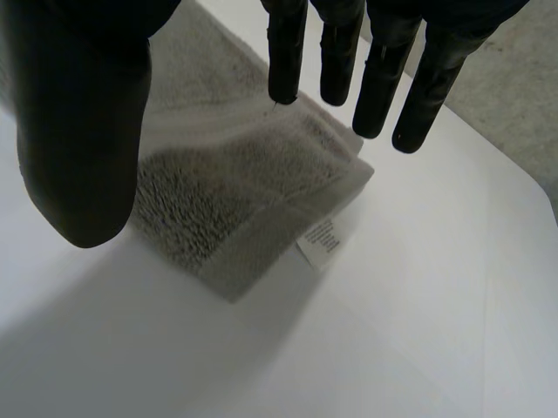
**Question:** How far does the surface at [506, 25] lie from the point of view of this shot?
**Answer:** 516mm

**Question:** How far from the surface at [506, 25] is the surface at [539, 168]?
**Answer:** 239mm

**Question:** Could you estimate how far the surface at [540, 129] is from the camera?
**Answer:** 552mm

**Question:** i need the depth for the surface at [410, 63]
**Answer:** 600mm

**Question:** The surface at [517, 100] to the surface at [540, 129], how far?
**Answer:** 61mm

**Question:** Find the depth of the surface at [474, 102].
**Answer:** 580mm

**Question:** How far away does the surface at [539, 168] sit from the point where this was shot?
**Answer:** 577mm

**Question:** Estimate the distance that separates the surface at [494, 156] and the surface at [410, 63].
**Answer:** 214mm

